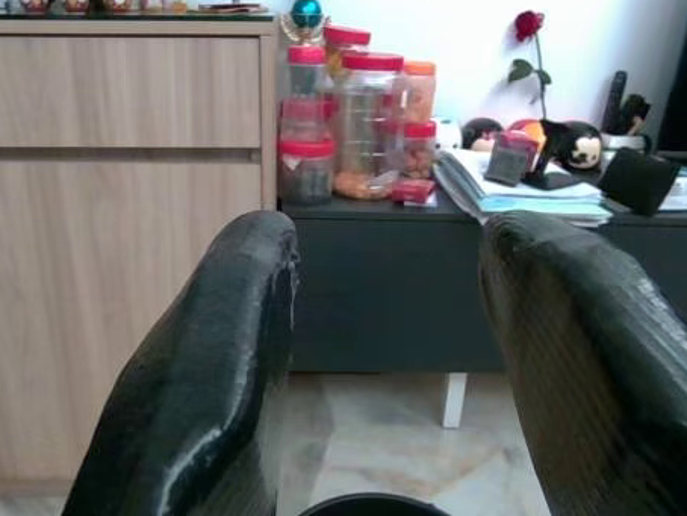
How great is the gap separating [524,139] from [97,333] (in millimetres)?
798

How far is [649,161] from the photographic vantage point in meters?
1.135

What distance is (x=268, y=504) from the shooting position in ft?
0.226

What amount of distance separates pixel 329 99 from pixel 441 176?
0.282 metres

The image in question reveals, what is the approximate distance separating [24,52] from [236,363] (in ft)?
2.877

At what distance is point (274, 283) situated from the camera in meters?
0.074

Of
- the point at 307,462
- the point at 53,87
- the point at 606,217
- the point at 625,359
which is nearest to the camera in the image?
the point at 625,359

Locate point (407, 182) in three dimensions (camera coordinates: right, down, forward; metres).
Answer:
(0.117, -0.140, 1.136)

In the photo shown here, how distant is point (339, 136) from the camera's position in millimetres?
1131

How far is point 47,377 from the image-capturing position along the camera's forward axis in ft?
3.246

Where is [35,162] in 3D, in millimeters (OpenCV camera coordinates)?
(-435, -135, 842)

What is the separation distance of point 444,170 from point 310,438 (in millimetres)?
636

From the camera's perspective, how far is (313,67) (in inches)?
40.67

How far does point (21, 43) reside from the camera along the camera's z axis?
77.8 cm

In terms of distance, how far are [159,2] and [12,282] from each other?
0.515 meters

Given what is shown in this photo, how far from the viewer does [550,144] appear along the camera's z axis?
107.9 cm

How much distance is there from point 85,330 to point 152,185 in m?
0.275

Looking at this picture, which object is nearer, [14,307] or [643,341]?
[643,341]

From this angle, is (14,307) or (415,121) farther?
(415,121)

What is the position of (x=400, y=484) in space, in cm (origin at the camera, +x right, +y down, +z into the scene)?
(11.2, 45.1, 123.6)

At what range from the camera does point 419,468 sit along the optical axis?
1.279 meters

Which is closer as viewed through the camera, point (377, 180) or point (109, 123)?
point (109, 123)

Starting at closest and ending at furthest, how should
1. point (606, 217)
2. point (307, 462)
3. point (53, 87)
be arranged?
1. point (53, 87)
2. point (606, 217)
3. point (307, 462)
